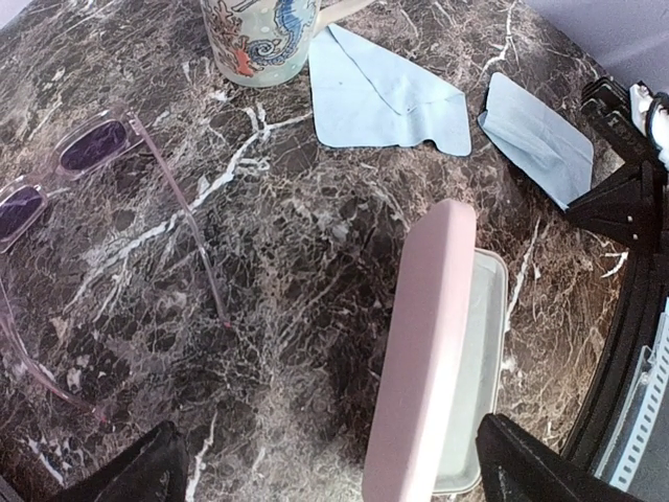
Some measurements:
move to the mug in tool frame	Left 1.8 inches, up 5.1 inches, forward 6.6 inches.
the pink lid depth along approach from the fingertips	2.3 inches.
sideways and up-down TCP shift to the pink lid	Right 1.6 inches, up 0.0 inches.
